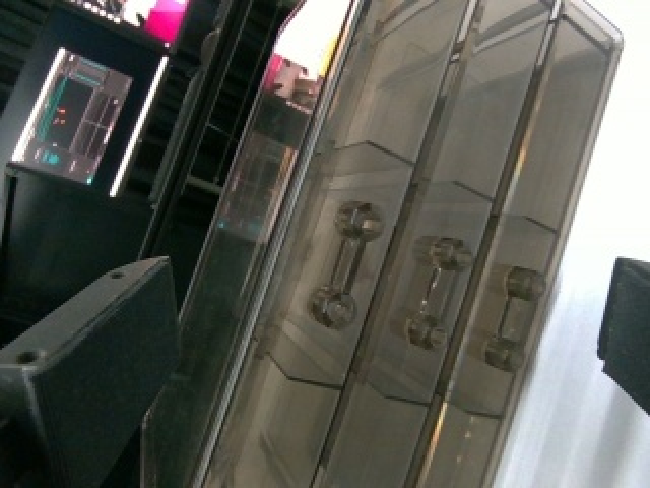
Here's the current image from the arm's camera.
Q1. So which is further, the bar handle at pixel (346, 265) or the lit monitor at pixel (72, 112)?
A1. The lit monitor.

Q2. Could you estimate how far the drawer box at pixel (427, 204) is from the camera?
A2. About 13.8 centimetres.

Q3. Range to the surface at (133, 108)?
A3. About 146.5 centimetres.

Q4. depth from camera for the surface at (468, 98)
A4. About 14.0 centimetres.

Q5. For the surface at (462, 419) and the surface at (646, 354), which is farther from the camera?
A5. The surface at (462, 419).

Q6. Please determine how far apart the lit monitor at pixel (72, 112) and the drawer box at pixel (427, 204) are.
A6. About 155.5 centimetres.

Q7. How far from the camera would you say the surface at (336, 104) is?
A7. About 12.4 centimetres.

